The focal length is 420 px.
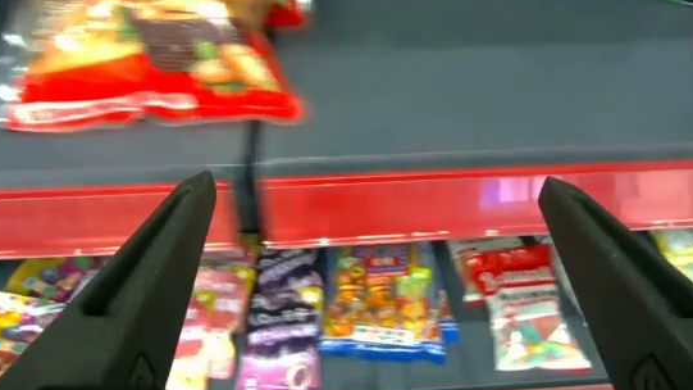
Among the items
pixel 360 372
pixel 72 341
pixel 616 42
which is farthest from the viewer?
pixel 360 372

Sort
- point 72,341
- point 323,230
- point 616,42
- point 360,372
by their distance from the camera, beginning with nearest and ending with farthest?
point 72,341
point 323,230
point 616,42
point 360,372

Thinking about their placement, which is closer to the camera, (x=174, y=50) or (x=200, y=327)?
(x=174, y=50)

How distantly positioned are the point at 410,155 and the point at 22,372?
0.616 feet

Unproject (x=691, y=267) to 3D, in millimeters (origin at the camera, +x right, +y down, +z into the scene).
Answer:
(502, 106, 603)

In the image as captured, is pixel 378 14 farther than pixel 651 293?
Yes

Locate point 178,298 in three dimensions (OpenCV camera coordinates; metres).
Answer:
(-0.040, 0.025, 0.100)

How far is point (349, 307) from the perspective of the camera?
541mm

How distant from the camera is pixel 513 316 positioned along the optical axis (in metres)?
0.539

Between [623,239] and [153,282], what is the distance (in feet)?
0.343

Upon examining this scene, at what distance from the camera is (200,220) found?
4.58 inches

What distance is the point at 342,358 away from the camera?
523 mm

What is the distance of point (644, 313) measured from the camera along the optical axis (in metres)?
0.079

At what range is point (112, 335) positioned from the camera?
73 millimetres

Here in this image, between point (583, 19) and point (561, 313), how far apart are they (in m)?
0.373

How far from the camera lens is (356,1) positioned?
0.365m

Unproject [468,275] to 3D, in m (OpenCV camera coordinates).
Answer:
(0.171, 0.113, 0.587)

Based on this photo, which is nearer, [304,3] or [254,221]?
[254,221]

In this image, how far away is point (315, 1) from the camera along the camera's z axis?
36.7 centimetres

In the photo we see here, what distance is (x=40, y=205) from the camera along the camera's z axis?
222 mm

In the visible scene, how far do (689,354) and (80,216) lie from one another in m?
0.254

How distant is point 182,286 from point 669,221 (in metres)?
0.258

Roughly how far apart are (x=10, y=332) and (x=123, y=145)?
47.2 centimetres
